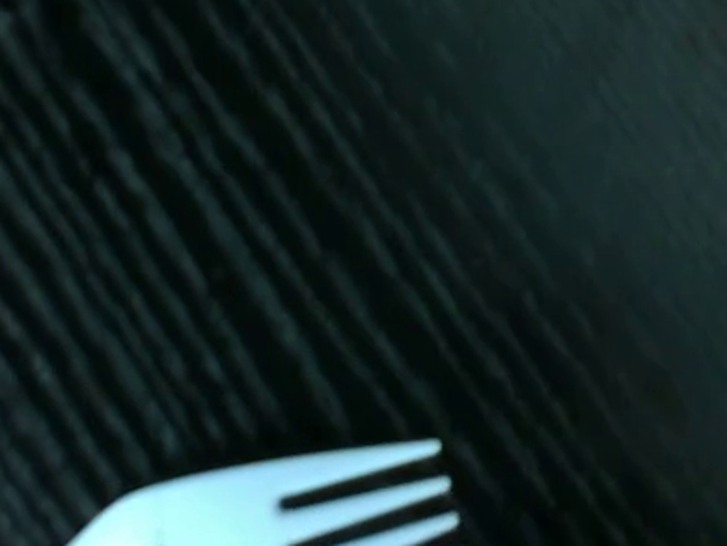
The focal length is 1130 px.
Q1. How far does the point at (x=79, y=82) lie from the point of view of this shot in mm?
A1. 158

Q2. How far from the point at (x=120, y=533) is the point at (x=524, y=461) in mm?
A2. 57

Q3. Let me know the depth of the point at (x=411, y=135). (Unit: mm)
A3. 159

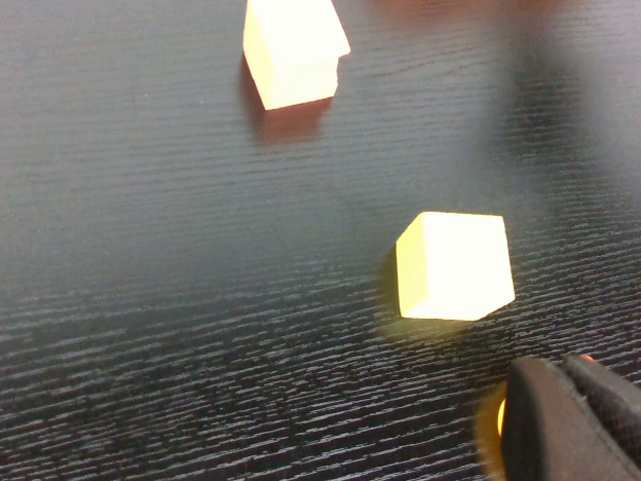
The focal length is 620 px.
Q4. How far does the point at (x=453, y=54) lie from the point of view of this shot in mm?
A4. 347

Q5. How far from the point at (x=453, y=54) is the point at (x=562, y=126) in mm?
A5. 71

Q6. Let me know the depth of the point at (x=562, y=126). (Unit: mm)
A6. 342

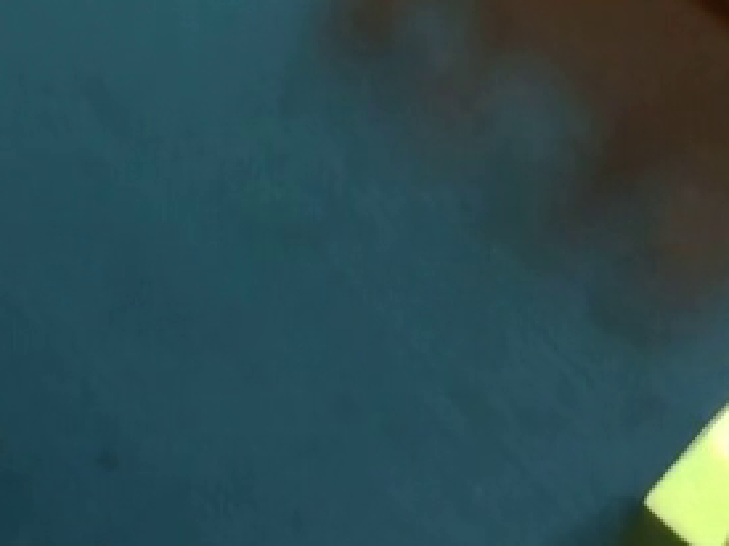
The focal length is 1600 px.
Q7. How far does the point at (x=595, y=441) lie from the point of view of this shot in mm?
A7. 397

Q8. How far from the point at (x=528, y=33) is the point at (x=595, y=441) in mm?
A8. 141

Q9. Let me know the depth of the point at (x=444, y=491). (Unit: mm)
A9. 370

